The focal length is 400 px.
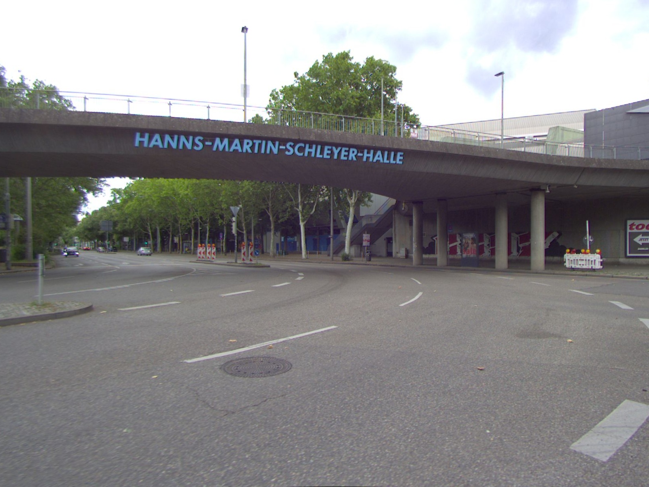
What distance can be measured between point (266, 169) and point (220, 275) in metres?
7.37

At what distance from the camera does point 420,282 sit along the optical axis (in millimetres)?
15042

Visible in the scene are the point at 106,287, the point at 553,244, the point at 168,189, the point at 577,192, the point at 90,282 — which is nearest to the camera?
the point at 106,287

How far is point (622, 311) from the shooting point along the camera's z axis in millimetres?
8803

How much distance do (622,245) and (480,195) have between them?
1076cm

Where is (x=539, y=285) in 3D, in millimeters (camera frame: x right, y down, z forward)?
(7858, 1481, 14334)

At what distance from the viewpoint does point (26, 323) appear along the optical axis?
7089 mm

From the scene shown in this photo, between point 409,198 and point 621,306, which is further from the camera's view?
point 409,198

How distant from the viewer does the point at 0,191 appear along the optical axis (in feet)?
94.1

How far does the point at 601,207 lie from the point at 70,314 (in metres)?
34.6

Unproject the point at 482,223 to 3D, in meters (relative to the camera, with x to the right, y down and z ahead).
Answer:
(15.28, -1.86, 38.01)

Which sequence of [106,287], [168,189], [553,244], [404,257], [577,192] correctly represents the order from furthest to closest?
[168,189], [404,257], [553,244], [577,192], [106,287]

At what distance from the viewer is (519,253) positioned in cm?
3517

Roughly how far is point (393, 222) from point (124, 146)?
34251 mm

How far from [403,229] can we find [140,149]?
109ft

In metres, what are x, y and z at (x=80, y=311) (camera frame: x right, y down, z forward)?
(-4.88, 1.31, 8.18)

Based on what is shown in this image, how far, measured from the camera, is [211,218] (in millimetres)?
78978

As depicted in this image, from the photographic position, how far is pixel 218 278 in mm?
16366

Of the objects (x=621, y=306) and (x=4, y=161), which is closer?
(x=621, y=306)

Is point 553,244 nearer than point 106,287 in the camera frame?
No

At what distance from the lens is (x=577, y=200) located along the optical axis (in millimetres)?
31392

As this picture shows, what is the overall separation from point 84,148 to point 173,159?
145 inches

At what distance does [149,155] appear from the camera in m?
18.5
